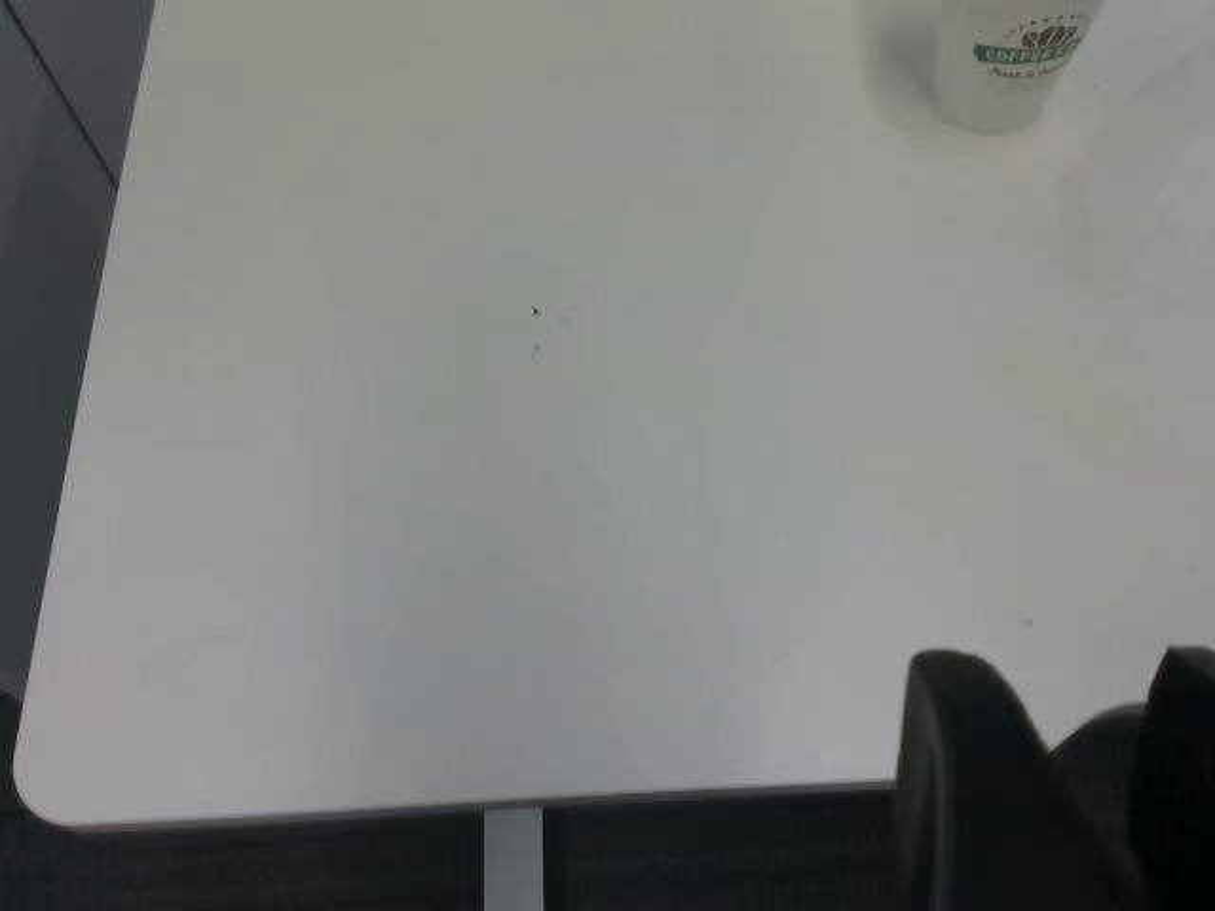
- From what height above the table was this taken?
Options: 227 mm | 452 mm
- 452 mm
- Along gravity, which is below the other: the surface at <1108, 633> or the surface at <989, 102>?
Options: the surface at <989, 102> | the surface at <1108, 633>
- the surface at <1108, 633>
